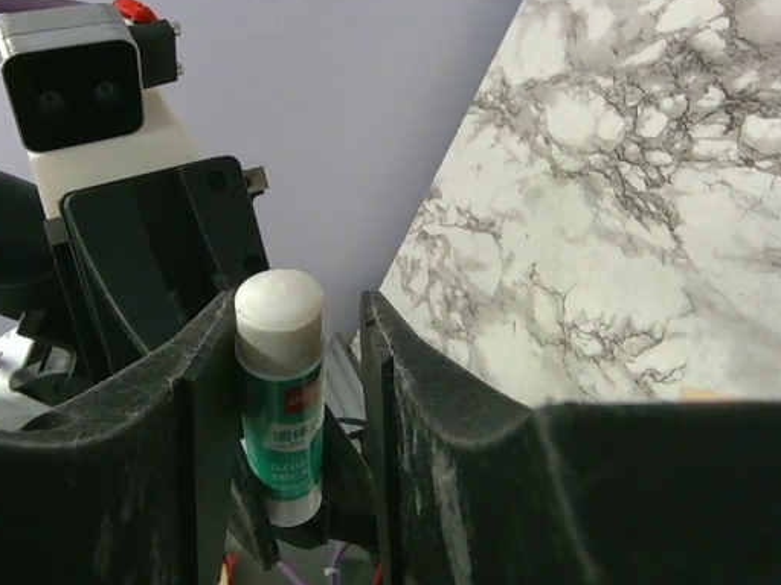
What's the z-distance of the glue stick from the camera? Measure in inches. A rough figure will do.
5 inches
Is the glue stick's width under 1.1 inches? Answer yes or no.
yes
